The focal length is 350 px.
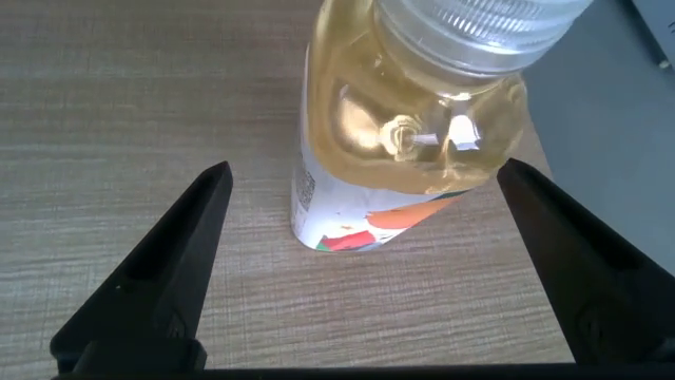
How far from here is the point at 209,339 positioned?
17.7cm

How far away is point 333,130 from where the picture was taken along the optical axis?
0.266 ft

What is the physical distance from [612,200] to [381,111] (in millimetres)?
1474

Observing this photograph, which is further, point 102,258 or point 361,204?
point 102,258

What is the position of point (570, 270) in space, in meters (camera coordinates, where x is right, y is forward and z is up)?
(0.057, 0.083, -0.021)

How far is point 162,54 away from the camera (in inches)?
9.22

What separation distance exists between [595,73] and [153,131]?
1.78 m

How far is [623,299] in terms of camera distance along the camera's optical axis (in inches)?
2.66

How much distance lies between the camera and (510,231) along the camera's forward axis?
0.23 metres

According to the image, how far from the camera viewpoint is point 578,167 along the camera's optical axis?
4.019ft

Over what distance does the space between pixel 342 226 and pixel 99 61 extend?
207 millimetres

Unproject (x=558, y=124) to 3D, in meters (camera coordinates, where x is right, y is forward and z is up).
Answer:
(0.844, 1.292, 0.235)

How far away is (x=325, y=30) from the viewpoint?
3.24 inches

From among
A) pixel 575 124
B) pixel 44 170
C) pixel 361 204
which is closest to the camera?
pixel 361 204

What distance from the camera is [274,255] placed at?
0.20 m

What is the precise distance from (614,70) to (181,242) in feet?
6.35

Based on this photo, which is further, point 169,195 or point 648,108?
point 648,108

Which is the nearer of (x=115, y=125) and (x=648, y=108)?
(x=115, y=125)

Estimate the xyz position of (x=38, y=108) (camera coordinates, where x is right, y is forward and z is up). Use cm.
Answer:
(-18.0, 20.5, 4.7)

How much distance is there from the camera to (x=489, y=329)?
0.20 metres

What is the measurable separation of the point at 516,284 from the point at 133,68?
288mm

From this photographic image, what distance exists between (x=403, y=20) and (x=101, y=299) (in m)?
0.08

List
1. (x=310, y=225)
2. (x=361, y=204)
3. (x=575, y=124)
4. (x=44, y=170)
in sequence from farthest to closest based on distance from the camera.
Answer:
(x=575, y=124), (x=44, y=170), (x=310, y=225), (x=361, y=204)
